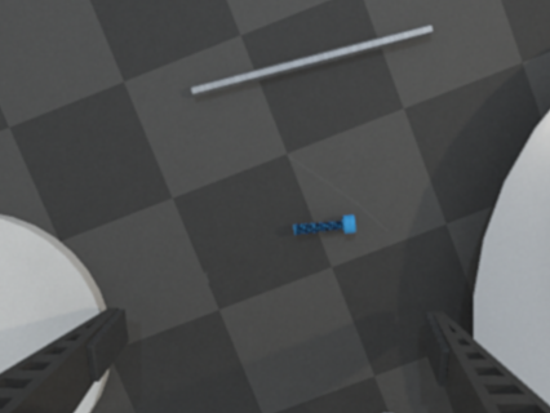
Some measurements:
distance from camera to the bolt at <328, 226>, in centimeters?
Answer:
That's 13.2 cm.
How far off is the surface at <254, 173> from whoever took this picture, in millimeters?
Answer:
Roughly 137 mm from the viewpoint.
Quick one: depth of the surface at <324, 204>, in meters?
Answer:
0.136 m, roughly.
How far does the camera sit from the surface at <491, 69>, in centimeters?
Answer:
The camera is 12.0 cm from the surface at <491, 69>.
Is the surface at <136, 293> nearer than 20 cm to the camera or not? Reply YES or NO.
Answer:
YES
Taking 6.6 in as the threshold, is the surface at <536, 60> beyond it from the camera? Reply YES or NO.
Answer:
NO
